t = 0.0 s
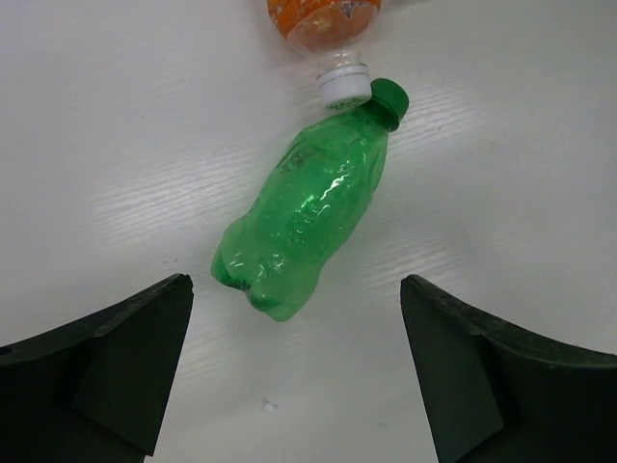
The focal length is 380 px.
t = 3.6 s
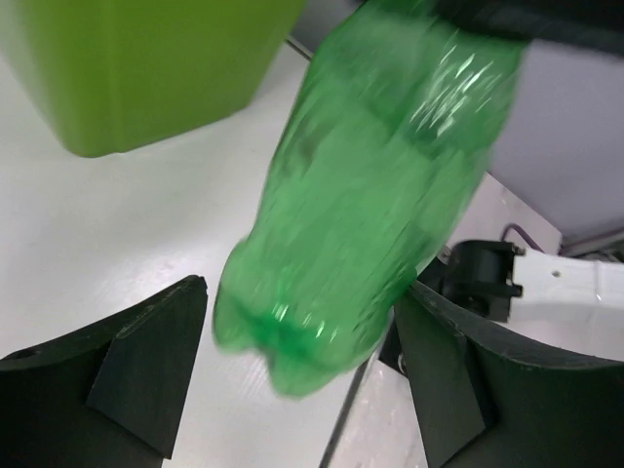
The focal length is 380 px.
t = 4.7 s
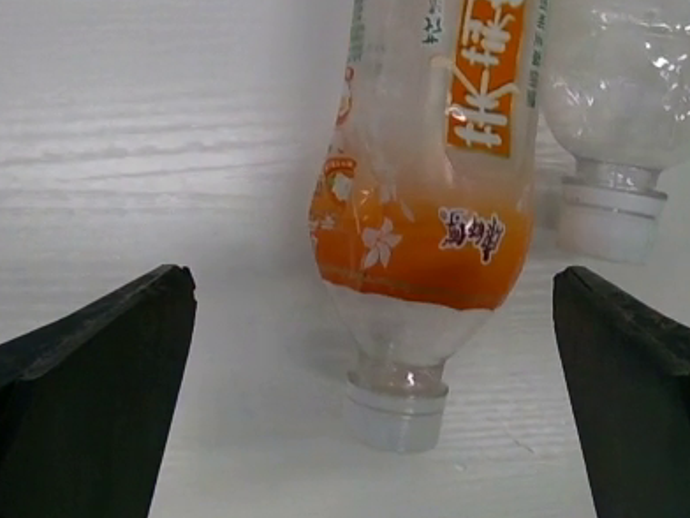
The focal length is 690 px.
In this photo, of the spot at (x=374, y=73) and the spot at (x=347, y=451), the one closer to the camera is the spot at (x=374, y=73).
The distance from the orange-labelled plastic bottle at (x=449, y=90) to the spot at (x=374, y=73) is 24 mm.
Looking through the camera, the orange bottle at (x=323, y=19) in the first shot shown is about 204 mm away.
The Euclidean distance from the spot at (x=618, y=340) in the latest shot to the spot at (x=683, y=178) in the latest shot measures 164 mm.
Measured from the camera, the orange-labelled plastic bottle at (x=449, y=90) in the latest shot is 174 mm away.
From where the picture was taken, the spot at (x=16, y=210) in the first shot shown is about 240 mm away.
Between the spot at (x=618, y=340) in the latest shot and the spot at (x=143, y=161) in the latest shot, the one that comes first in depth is the spot at (x=618, y=340) in the latest shot.
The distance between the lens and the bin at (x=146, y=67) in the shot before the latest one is 310 mm.
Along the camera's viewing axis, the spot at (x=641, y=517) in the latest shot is 100 mm out.
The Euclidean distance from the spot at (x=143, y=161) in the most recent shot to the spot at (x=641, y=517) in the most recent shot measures 185 mm.
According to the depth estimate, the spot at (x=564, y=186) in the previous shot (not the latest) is 620 mm from the camera.
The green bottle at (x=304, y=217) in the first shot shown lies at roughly 201 mm from the camera.
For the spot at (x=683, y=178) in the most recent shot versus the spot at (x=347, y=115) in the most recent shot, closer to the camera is the spot at (x=347, y=115) in the most recent shot.
